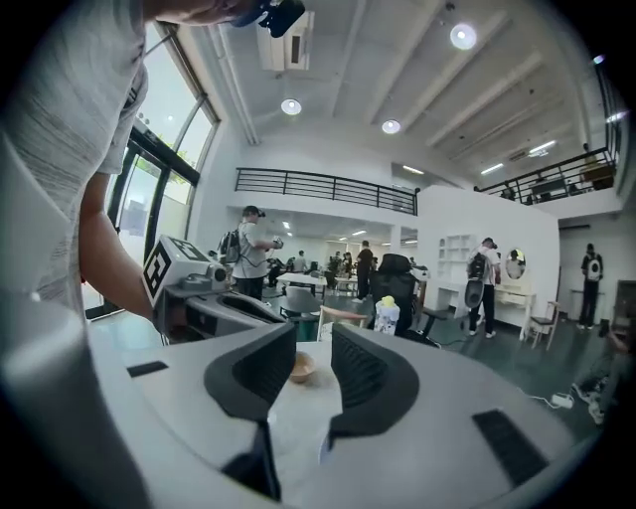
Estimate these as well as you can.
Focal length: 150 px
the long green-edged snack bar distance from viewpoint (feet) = no long green-edged snack bar visible
